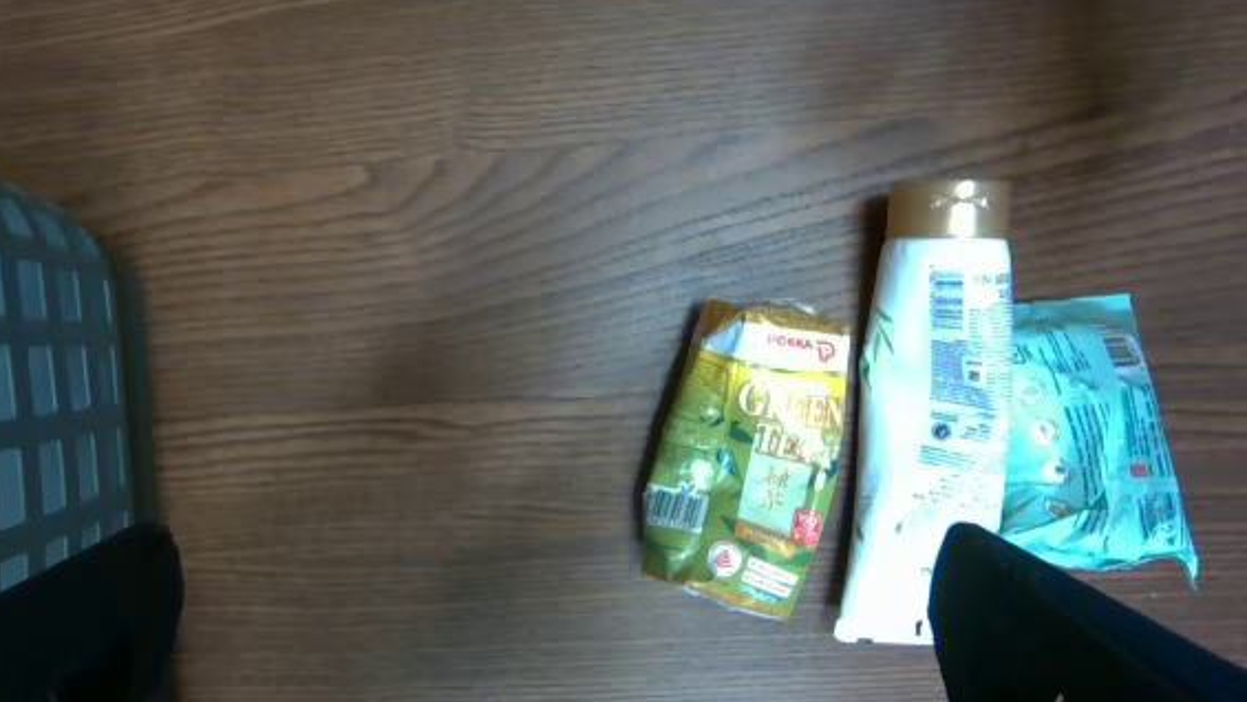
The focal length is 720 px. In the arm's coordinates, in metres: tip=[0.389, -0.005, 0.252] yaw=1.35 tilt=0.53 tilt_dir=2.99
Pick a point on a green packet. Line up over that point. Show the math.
Green packet: pixel (740, 491)
Where the gripper would land: (562, 418)
Gap right in the picture ~ 0.078 m
Gap up in the picture ~ -0.028 m
Picture right, in the arm's axes = (cos(yaw), sin(yaw)) = (cos(1.35), sin(1.35)) = (0.219, 0.976)
Picture up, in the arm's axes = (-sin(yaw), cos(yaw)) = (-0.976, 0.219)
Move = gap right * picture right + gap up * picture up = 0.078 * (0.219, 0.976) + (-0.028) * (-0.976, 0.219) = (0.044, 0.070) m
New position = tip + move = (0.389, -0.005) + (0.044, 0.070) = (0.433, 0.065) m
Distance to move = sqrt(0.044**2 + 0.070**2) = 0.083 m
Lined up already (within 0.02 m)? 0.083 >= 0.02, so no
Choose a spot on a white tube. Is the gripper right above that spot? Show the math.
White tube: pixel (934, 365)
Where the gripper would land: (562, 418)
Gap right in the picture ~ 0.162 m
Gap up in the picture ~ 0.028 m
Picture right, in the arm's axes = (cos(yaw), sin(yaw)) = (cos(1.35), sin(1.35)) = (0.219, 0.976)
Picture up, in the arm's axes = (-sin(yaw), cos(yaw)) = (-0.976, 0.219)
Move = gap right * picture right + gap up * picture up = 0.162 * (0.219, 0.976) + 0.028 * (-0.976, 0.219) = (0.008, 0.164) m
New position = tip + move = (0.389, -0.005) + (0.008, 0.164) = (0.397, 0.159) m
Distance to move = sqrt(0.008**2 + 0.164**2) = 0.164 m
Lined up (within 0.02 m)? 0.164 >= 0.02, so no
